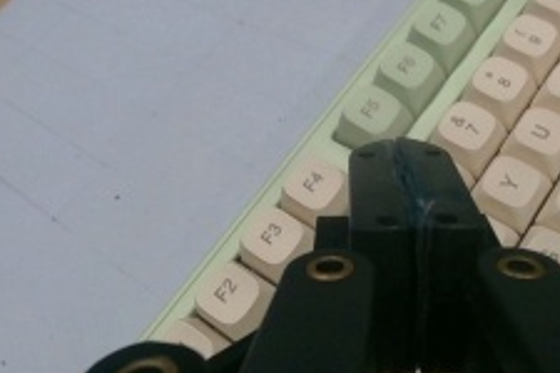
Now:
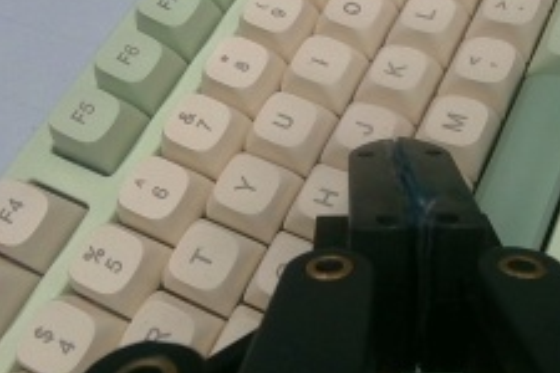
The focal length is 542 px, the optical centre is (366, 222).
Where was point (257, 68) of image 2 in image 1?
[517, 85]
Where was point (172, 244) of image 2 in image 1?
hidden
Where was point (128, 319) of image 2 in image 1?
hidden
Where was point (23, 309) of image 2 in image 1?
hidden
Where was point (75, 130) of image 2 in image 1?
[365, 123]
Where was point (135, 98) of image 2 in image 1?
[409, 101]
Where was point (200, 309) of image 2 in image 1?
hidden
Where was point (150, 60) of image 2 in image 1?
[424, 71]
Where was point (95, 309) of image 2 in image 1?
hidden
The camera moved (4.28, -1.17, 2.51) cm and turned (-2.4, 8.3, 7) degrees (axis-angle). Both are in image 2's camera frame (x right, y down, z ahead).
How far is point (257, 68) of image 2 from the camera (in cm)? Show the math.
In image 1: (517, 85)
Lens distortion: small
Without the rotation = (517, 85) rotated by (2.4, -8.3, -7) degrees = (418, 52)
Disparity in x = 418 - 257 = 161 px
Pixels from centre = 418 - 366 = 52 px
Depth = (focal length · move right - pixels from centre · move ahead) / disparity = (542 · 4.28 - 52 · 2.51) / 161 = (2319.76 - 130.52) / 161 = 2189.24 / 161 = 13.6 cm
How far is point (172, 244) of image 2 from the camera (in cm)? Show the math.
In image 1: hidden, so can't triangulate
Estimated depth ≈ 12.3 cm
